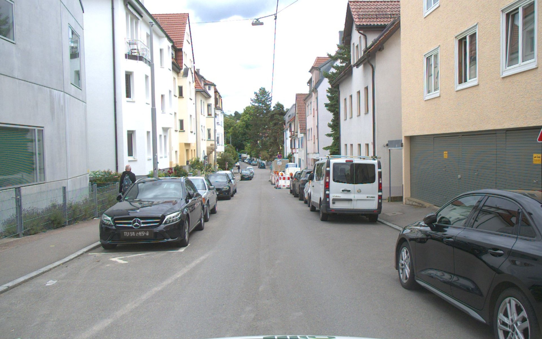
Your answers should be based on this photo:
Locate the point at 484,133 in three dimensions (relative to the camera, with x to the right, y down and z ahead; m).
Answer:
(5.75, -0.88, 12.53)

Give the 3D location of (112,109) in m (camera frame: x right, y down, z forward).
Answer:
(-8.78, -2.95, 24.60)

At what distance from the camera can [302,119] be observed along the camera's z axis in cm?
6336

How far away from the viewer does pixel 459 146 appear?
46.1 feet

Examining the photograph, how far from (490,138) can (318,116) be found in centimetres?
3438

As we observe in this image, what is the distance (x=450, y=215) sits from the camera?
5.55 meters

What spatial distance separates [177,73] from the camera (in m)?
44.4

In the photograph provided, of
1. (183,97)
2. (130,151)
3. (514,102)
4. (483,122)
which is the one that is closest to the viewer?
(514,102)

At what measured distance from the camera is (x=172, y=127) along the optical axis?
35672 millimetres

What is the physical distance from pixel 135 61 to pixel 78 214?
13.9 meters

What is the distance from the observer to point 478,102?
1227cm

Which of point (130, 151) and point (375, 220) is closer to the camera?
point (375, 220)

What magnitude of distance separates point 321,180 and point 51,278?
9547mm

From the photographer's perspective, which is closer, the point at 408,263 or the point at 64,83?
the point at 408,263

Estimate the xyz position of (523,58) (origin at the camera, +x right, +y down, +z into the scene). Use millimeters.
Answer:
(5530, -2296, 10152)

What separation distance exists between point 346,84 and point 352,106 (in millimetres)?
1828

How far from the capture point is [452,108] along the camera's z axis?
546 inches

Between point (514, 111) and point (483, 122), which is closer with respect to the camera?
point (514, 111)

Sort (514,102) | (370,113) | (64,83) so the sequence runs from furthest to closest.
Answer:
(370,113) > (64,83) > (514,102)

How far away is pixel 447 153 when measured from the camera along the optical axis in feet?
49.1

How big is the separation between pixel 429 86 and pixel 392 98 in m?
6.44

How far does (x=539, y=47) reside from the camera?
9.47 meters

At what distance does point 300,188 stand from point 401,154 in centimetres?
585
